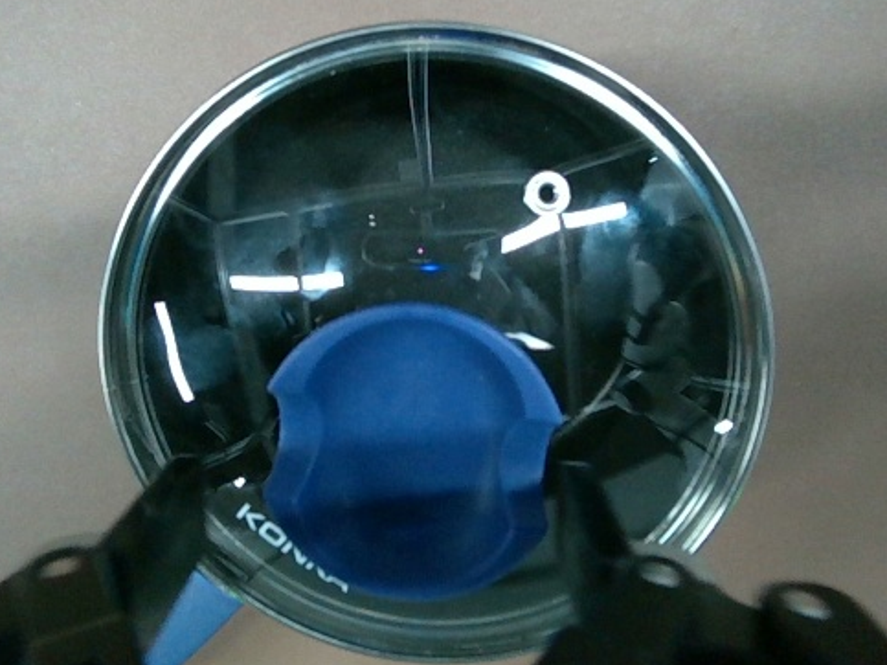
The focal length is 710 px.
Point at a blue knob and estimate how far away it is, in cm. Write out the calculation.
Pixel: (412, 439)
Edges: (389, 595), (430, 306)
Size in pixels = √((430 - 389)² + (595 - 306)²) = 292 px
Real size ≈ 5.8 cm
Distance = focal length · real size / size in pixels = 710 · 5.8 / 292 = 14.1 cm
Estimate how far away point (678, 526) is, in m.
0.18
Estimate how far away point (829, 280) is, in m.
0.26
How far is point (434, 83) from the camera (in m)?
0.17
